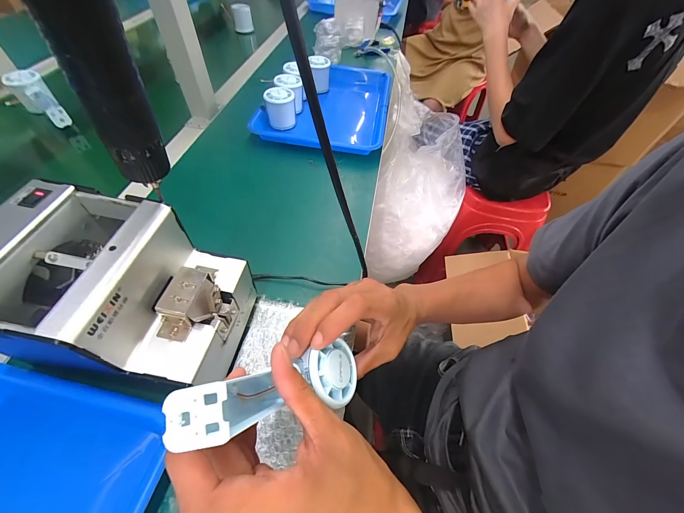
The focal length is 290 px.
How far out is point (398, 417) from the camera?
1.648 ft

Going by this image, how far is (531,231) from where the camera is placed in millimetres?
914

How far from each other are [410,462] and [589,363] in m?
0.280

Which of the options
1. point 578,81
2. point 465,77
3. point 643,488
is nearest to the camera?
point 643,488

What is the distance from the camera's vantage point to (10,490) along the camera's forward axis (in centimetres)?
24.4

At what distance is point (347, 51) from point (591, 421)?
940 mm

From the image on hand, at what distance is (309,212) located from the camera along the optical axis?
0.458m

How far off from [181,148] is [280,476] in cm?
55.0

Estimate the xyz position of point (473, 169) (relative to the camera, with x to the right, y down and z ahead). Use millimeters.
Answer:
(395, -260, 868)

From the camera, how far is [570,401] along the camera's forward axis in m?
0.238

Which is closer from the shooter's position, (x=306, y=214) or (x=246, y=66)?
(x=306, y=214)

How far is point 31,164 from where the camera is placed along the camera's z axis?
26.54 inches

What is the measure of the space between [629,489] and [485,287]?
223mm

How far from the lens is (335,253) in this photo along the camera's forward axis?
0.417 metres

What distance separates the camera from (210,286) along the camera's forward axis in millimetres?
267

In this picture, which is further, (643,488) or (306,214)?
(306,214)

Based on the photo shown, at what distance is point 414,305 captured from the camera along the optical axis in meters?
0.316

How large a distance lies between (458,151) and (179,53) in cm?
73.7

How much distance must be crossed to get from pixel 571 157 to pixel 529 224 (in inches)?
10.52

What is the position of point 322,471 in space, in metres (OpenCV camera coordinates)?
(-0.011, 0.124, 0.168)

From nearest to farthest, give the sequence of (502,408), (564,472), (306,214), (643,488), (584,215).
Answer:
(643,488) → (564,472) → (584,215) → (502,408) → (306,214)

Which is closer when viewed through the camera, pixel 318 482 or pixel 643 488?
pixel 318 482

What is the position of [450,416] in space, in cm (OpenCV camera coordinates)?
(15.1, 22.3, 40.2)
